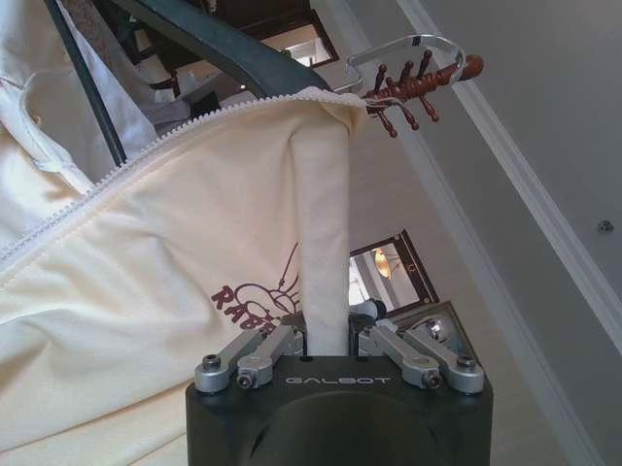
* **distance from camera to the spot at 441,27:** 317 cm.
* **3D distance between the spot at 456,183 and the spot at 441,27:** 136 cm.
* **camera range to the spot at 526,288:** 311 cm.
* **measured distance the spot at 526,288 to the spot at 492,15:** 209 cm.
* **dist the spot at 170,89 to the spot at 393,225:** 260 cm.
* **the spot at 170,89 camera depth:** 378 cm.
